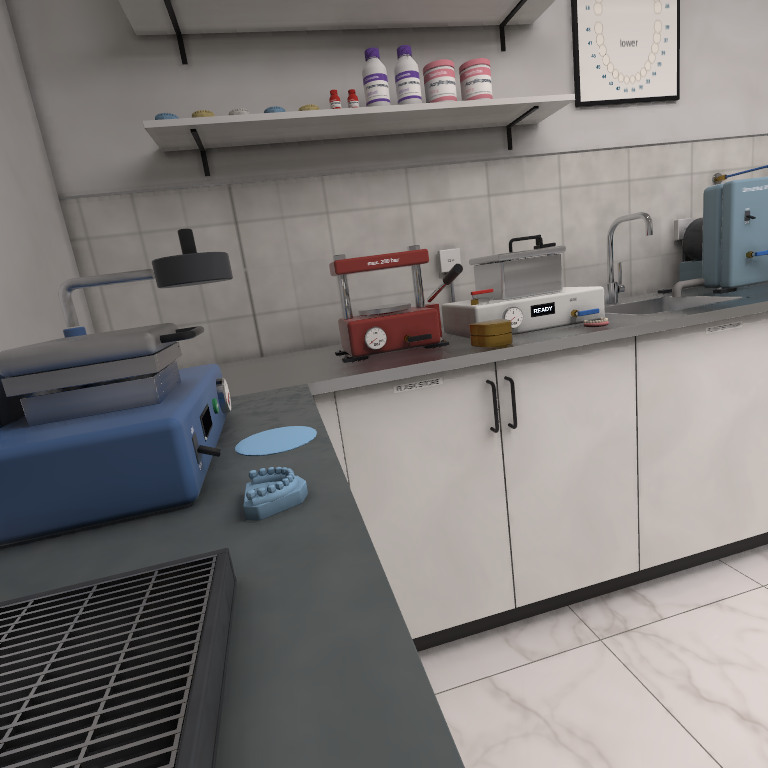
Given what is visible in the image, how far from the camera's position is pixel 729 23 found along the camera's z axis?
5.972ft

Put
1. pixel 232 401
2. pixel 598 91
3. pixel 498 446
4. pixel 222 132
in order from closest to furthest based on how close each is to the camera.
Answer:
pixel 232 401
pixel 498 446
pixel 222 132
pixel 598 91

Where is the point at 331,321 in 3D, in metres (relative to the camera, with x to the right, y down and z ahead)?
(-0.187, -0.223, 1.676)

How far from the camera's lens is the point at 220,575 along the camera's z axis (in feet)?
1.05

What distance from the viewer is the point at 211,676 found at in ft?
0.80

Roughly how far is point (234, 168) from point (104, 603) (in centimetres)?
149.8

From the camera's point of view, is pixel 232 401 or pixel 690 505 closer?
pixel 232 401

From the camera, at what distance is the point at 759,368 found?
1.43 metres

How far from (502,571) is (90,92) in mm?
1848

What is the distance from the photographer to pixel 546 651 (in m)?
1.34

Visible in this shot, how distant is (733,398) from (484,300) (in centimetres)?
80.6

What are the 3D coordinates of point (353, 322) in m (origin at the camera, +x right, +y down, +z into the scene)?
(-0.082, -0.166, 1.266)

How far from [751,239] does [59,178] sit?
7.382 ft

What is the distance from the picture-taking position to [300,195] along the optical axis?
1.57m

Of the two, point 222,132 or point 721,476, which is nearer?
point 222,132

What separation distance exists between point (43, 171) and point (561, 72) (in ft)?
5.71

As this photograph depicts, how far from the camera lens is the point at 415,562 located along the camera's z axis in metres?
1.27

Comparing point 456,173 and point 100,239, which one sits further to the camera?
point 456,173

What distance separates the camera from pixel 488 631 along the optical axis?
1440 mm

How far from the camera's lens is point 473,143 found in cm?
167.7

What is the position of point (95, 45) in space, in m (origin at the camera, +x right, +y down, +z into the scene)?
(-0.842, -0.988, 1.370)

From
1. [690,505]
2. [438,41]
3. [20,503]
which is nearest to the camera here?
[20,503]

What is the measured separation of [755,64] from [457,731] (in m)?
2.60
